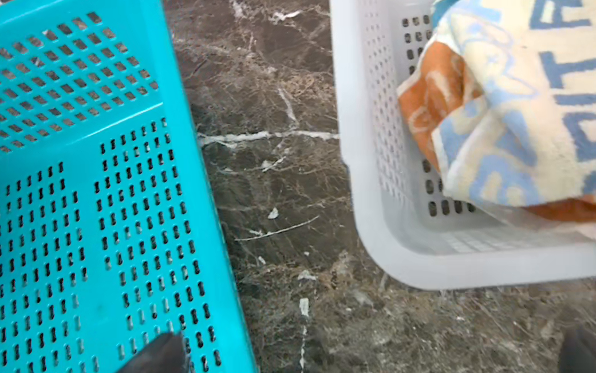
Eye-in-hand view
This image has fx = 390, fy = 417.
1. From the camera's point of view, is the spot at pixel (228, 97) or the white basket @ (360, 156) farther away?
spot at pixel (228, 97)
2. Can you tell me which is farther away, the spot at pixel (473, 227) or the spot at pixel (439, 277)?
spot at pixel (473, 227)
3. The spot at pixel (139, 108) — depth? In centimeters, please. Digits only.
36.2
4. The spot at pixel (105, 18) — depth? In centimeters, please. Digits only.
28.7
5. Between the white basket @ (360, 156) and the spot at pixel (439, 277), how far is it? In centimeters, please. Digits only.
6.7
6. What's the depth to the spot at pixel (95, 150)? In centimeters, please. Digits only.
36.7
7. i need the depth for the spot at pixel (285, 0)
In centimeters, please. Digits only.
36.3
